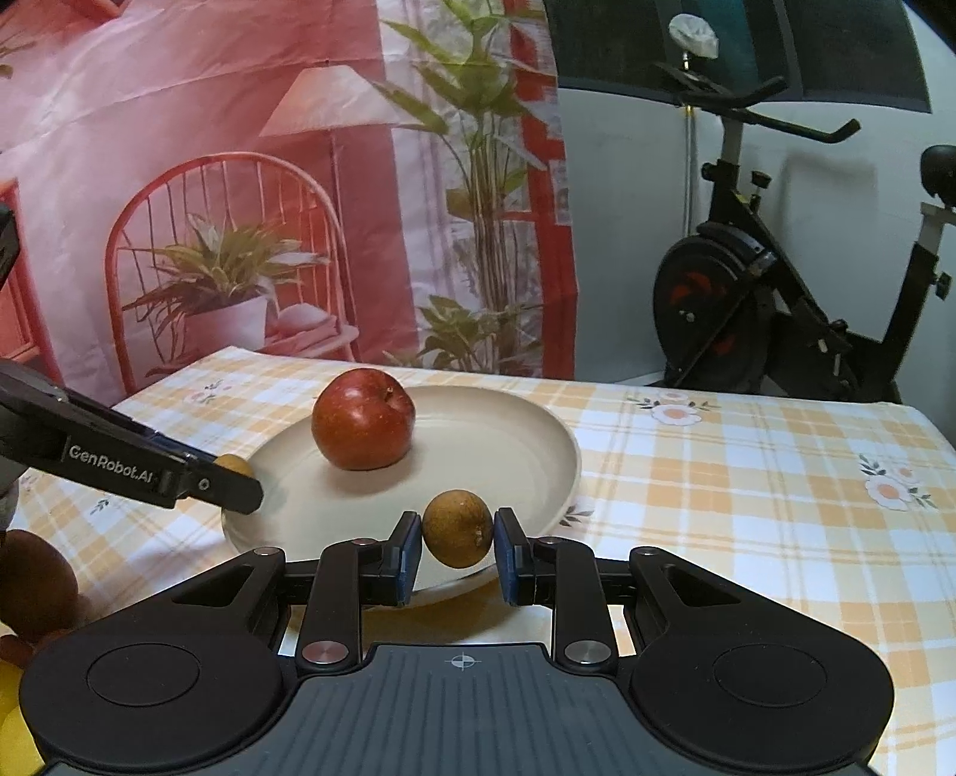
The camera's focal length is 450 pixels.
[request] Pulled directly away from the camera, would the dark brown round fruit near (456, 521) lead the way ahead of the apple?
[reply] no
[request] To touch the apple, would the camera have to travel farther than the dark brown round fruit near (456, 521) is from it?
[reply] yes
